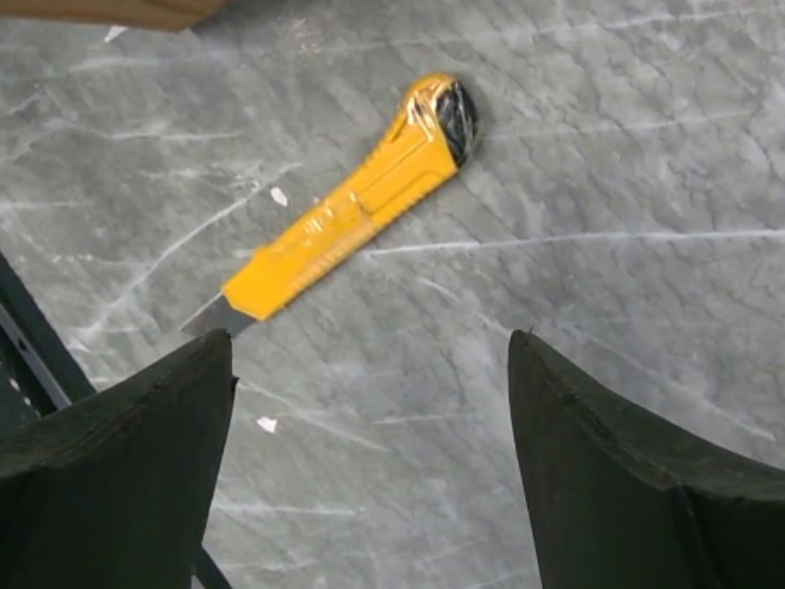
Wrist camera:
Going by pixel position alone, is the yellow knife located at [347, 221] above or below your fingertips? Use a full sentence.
The yellow knife located at [347, 221] appears above the fingertips in the photo.
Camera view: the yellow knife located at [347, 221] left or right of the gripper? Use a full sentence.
To bring the tool in line with the yellow knife located at [347, 221], nudge it left.
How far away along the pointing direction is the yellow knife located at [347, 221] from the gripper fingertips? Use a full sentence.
Along the gripper's pointing direction, the yellow knife located at [347, 221] lies ahead of the fingertips by 92 mm.
